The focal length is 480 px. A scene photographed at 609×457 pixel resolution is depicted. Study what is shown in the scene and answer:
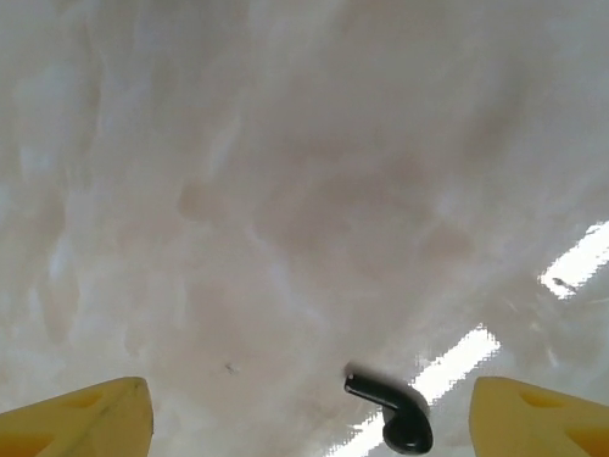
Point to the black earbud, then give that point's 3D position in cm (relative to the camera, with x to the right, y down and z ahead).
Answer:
(396,416), at (3.0, 6.1, 15.5)

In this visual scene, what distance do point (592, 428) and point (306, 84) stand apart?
106 mm

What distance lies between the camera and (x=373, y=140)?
138 mm

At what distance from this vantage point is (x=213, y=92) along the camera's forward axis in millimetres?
142

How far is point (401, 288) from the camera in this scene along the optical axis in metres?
0.147

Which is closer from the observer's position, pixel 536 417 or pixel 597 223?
pixel 536 417

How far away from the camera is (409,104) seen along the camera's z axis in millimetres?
134

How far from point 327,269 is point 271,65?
0.208ft

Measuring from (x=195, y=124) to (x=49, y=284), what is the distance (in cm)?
7.8

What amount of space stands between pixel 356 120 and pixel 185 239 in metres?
0.066

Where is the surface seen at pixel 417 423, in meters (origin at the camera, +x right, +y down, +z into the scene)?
(0.036, 0.062, 0.154)

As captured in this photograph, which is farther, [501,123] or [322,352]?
[322,352]

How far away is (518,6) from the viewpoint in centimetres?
12.4

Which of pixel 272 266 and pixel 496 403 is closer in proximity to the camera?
pixel 496 403

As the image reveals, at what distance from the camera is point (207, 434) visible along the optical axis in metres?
0.170

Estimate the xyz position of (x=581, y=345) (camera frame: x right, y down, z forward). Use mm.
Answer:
(82, 35, 141)

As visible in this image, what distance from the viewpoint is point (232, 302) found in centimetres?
15.7

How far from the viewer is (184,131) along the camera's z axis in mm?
146
